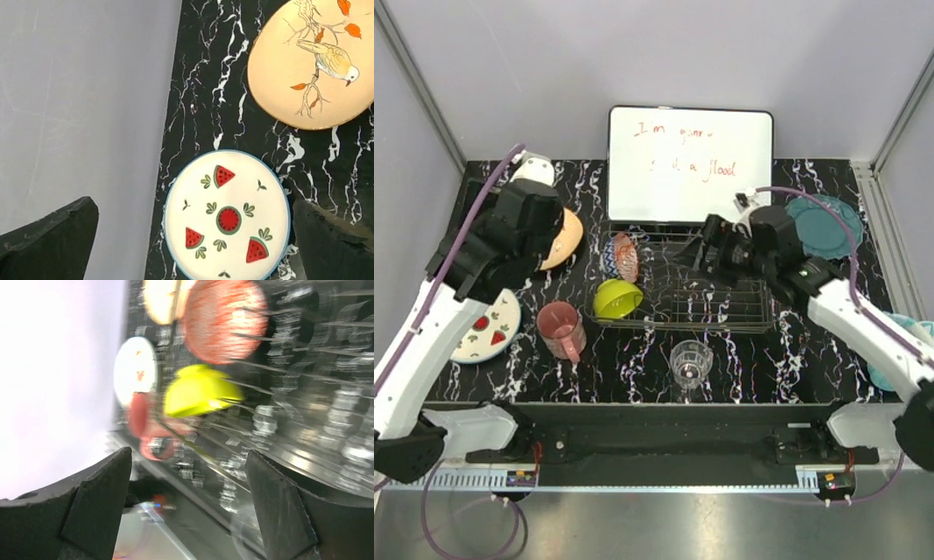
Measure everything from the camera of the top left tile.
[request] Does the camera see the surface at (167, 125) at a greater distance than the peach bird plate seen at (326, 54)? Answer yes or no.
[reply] Yes
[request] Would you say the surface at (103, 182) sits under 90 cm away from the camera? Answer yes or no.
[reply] Yes
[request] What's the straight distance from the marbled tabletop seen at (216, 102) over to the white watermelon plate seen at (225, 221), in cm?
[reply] 19.1 cm
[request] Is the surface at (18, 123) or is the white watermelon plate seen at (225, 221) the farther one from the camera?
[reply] The white watermelon plate seen at (225, 221)
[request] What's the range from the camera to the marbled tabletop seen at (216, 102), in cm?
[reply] 56.2 cm
